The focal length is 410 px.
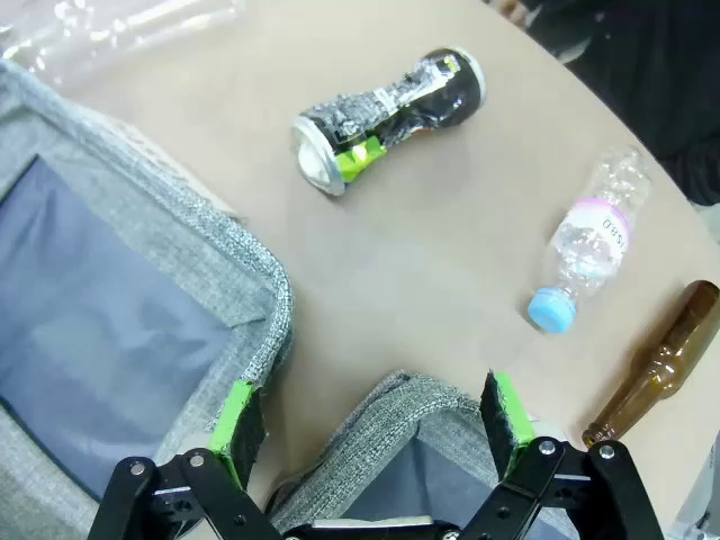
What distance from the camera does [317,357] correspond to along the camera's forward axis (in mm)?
256

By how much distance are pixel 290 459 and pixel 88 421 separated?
0.469 ft

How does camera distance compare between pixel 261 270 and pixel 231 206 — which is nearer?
pixel 261 270

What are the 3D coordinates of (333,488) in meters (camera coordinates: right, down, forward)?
(-0.012, 0.095, 0.165)

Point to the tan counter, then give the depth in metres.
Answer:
(438, 258), 0.277 metres

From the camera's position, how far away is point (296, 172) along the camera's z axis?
0.271 metres

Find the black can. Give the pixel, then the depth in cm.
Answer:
[388,117], 23.8 cm

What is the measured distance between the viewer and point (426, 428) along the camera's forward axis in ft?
0.809

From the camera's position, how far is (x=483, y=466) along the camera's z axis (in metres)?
0.249

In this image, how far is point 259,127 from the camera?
27.1cm

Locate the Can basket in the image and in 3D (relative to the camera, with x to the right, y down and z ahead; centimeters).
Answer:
(397,397), at (1.8, 5.7, 18.7)

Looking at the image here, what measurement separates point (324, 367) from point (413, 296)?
0.075m

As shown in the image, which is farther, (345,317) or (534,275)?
(534,275)

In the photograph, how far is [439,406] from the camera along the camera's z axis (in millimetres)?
175

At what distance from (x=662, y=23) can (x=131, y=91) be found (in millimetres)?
562

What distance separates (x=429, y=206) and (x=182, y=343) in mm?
191

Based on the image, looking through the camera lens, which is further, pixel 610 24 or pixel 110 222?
pixel 610 24

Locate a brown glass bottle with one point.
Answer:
[659,365]

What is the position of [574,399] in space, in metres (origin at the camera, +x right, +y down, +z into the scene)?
(0.168, 0.097, 0.278)

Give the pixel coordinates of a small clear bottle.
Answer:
(584, 249)

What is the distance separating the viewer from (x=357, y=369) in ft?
0.848

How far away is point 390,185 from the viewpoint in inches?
11.00
